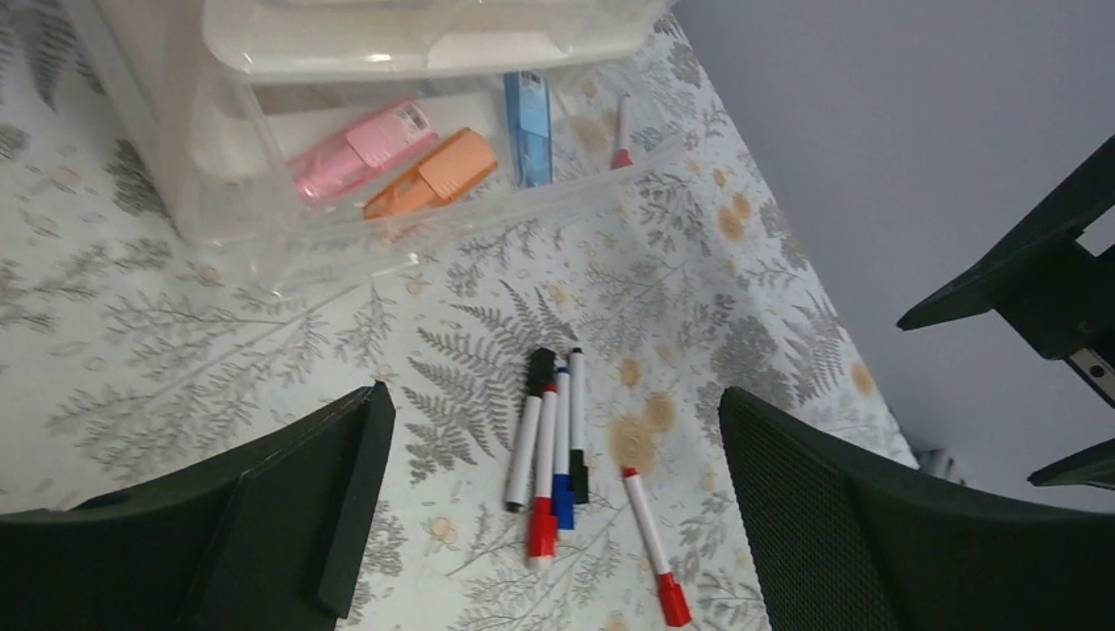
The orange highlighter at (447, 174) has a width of 2.3 cm.
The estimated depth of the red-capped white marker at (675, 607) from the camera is 36.9 cm.
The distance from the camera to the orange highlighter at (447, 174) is 27.6 cm.
